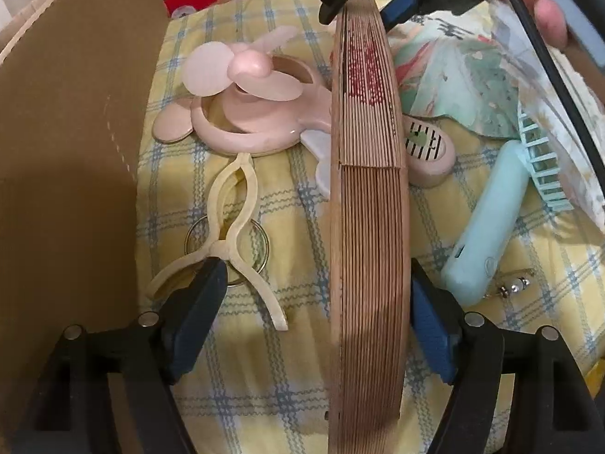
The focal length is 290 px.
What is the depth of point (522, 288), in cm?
11.7
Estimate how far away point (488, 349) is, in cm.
5.5
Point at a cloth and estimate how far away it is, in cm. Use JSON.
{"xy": [268, 375], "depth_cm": 10.3}
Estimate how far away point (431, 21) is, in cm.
22.2
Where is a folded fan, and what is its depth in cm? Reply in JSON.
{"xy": [367, 175], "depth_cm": 10.2}
